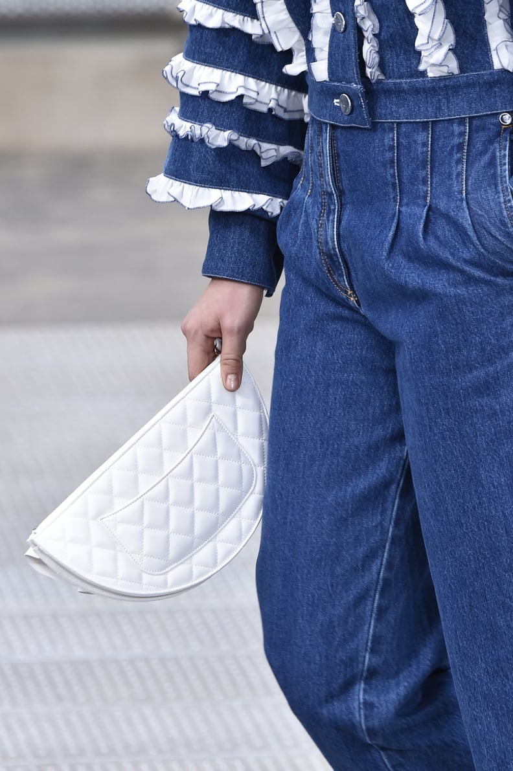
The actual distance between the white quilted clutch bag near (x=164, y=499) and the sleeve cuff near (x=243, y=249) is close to 0.3m.
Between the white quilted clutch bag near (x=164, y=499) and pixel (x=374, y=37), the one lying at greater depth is the white quilted clutch bag near (x=164, y=499).
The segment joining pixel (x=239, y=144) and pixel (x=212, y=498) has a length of 0.4m.
